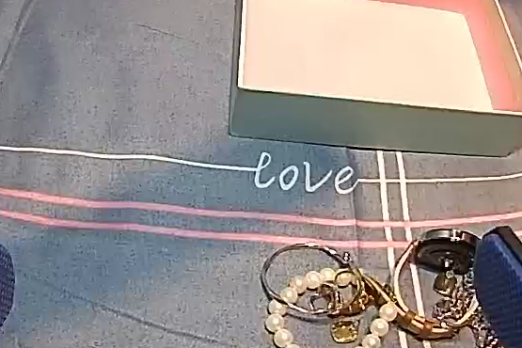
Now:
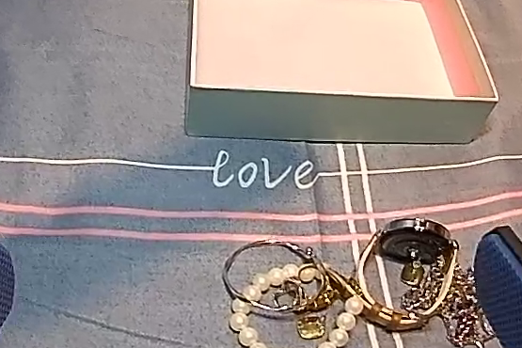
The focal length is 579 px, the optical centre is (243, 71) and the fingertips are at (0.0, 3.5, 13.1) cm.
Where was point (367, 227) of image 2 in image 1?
[403, 235]
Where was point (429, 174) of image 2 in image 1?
[466, 185]
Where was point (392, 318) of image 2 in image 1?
[424, 326]
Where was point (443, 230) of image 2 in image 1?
[476, 241]
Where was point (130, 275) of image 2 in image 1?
[169, 271]
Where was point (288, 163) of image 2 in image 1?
[329, 167]
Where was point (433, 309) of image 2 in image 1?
[463, 320]
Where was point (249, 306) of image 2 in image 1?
[285, 308]
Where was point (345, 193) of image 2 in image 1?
[383, 200]
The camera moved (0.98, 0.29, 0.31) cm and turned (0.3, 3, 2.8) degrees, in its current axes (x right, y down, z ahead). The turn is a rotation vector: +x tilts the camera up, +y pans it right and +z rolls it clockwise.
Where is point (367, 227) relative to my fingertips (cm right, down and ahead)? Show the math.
In image 1: (403, 235)
Lens distortion: too large to triangulate
Estimated depth ≈ 33.1 cm
Right of the camera ≈ 7.4 cm
Down from the camera ≈ 9.3 cm
From the fingertips = (right, down, depth) − fingertips = (7.4, 9.3, 33.1) − (0.0, 3.5, 13.1) = (7.4, 5.8, 20.0) cm
Between the fingers? no
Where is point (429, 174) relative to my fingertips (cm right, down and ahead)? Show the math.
In image 1: (466, 185)
Lens distortion: too large to triangulate
Estimated depth ≈ 36.0 cm
Right of the camera ≈ 12.1 cm
Down from the camera ≈ 6.7 cm
From the fingertips = (right, down, depth) − fingertips = (12.1, 6.7, 36.0) − (0.0, 3.5, 13.1) = (12.1, 3.2, 22.9) cm
Between the fingers? no
